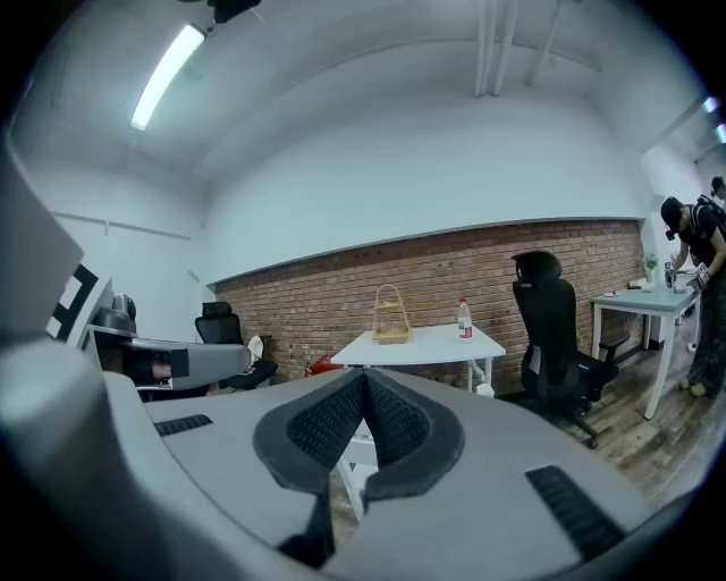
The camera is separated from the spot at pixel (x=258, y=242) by 1.61 metres.
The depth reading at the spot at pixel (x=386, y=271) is 1.33 metres.
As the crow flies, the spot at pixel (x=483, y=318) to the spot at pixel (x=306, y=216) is 1.65 metres.
